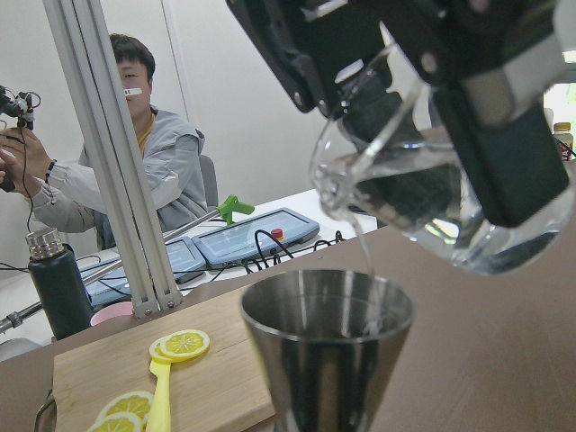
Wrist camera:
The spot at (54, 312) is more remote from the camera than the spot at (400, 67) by 56.7 cm.
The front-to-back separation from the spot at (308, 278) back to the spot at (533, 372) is 16.5 cm.
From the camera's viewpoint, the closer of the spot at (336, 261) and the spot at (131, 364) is the spot at (131, 364).
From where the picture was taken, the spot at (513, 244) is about 13.2 cm away.
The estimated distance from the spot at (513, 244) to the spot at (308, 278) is 12.0 cm.
